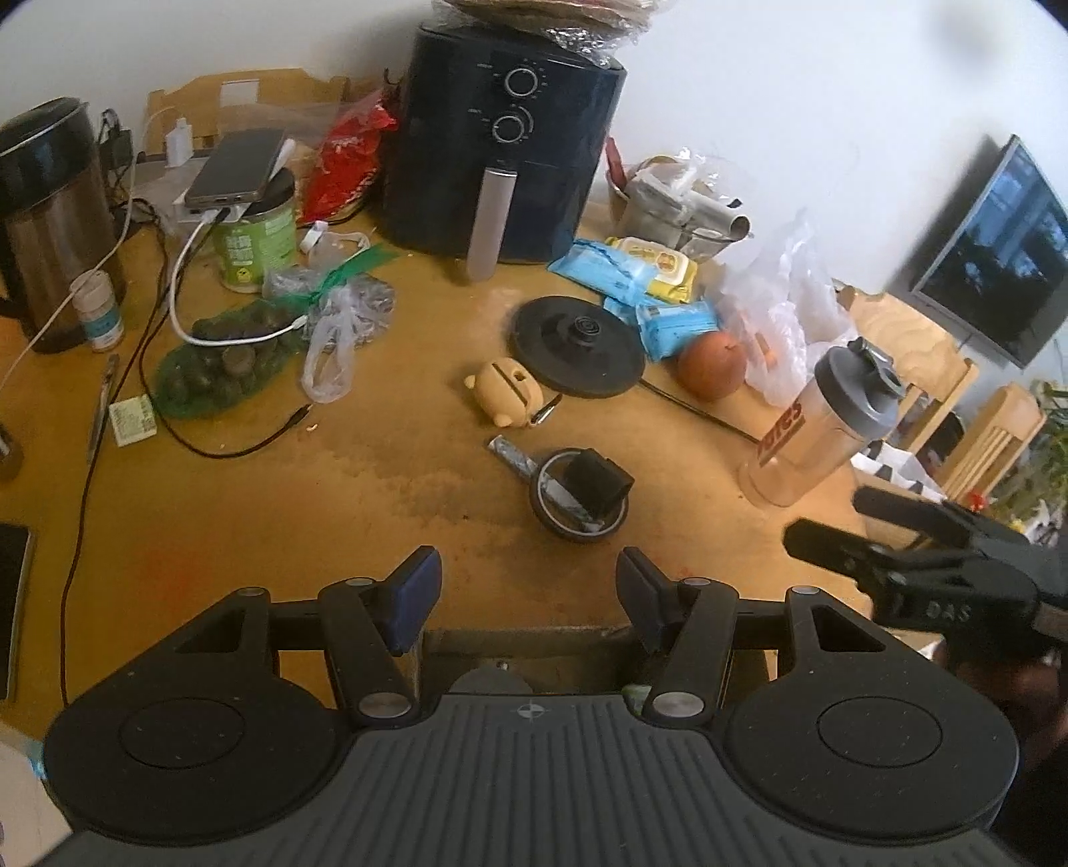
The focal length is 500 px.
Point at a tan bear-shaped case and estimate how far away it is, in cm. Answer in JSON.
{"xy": [502, 391], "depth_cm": 43.0}
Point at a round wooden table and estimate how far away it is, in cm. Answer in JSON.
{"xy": [201, 507], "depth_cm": 33.3}
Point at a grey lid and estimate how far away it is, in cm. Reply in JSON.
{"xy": [856, 391], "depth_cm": 34.2}
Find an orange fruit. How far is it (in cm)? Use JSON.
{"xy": [711, 365], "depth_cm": 51.5}
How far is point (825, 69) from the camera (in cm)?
61.6
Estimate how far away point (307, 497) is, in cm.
36.6
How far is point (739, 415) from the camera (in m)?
0.55
